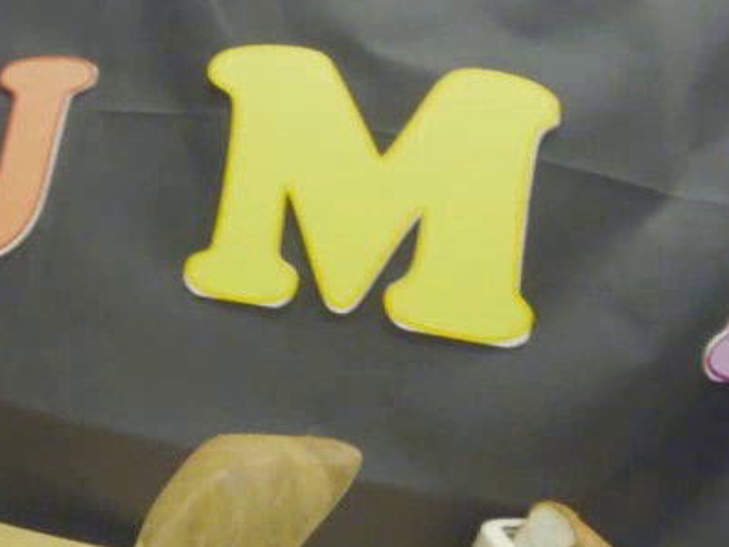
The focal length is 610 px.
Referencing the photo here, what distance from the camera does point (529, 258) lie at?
1.985 ft

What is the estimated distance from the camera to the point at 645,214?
60.3 cm

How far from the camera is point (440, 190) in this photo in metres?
0.609

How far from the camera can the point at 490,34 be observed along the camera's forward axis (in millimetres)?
627

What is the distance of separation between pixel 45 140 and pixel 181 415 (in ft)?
1.259

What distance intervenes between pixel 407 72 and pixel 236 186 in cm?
23.2

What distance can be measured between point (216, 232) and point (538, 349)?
13.83 inches

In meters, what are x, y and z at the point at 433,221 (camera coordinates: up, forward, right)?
(0.060, 0.607, 0.071)

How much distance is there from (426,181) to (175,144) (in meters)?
0.261

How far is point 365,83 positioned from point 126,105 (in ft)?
0.852

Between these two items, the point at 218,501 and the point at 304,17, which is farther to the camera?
the point at 304,17

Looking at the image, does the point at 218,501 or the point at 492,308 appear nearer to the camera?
the point at 218,501

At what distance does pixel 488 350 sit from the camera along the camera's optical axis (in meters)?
0.601

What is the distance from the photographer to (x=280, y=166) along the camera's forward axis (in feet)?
2.007

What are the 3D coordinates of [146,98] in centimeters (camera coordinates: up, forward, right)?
(22.9, 62.1, -22.2)

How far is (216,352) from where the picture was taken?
1.955 feet

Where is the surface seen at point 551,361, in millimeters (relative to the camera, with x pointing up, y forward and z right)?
(-90, 599, 196)

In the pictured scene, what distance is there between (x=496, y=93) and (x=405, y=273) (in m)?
0.242

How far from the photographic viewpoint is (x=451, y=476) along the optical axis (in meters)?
0.600

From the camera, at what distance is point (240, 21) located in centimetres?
62.8

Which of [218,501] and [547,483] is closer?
[218,501]
